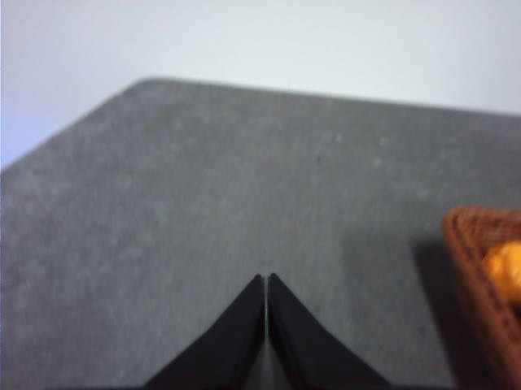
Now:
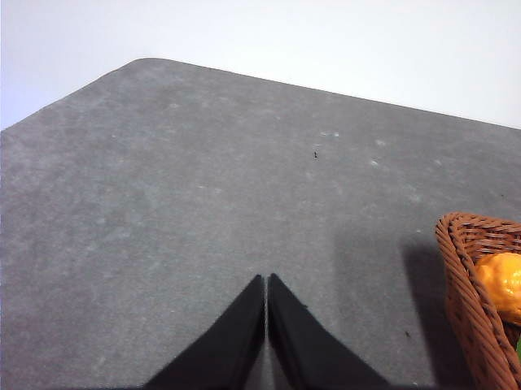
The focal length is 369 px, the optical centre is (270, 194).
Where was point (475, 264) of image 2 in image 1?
[484, 256]
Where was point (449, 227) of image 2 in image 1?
[455, 222]
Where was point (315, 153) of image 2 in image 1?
[318, 157]
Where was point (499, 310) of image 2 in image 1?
[511, 300]
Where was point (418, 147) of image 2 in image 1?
[422, 143]
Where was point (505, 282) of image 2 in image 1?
[514, 272]
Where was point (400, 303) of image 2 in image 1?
[413, 299]
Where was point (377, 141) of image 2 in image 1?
[380, 141]
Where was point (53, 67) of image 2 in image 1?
[59, 96]
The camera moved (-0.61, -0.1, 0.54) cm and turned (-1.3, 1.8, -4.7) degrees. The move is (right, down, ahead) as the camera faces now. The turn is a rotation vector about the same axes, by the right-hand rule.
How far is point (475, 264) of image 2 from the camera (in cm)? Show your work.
Match in image 1: (484, 256)
Lens distortion: small
Corrected for the turn = (484, 256) rotated by (1.3, -1.8, 4.7) degrees = (463, 263)
Parallax in x = 463 - 475 = -12 px
Pixels from centre = 463 - 270 = 193 px
Depth = (focal length * move right - pixels from centre * move ahead) / parallax = (369 * (-0.61) - 193 * 0.54) / (-12) = (-225.09 - 104.22) / (-12) = -329.31 / (-12) = 27.4 cm
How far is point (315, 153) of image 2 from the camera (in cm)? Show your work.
Match in image 1: (318, 157)
Lens distortion: small
Corrected for the turn = (318, 157) rotated by (1.3, -1.8, 4.7) degrees = (310, 152)
Parallax in x = 310 - 315 = -5 px, too small to triangulate
Estimated depth: about 49.3 cm
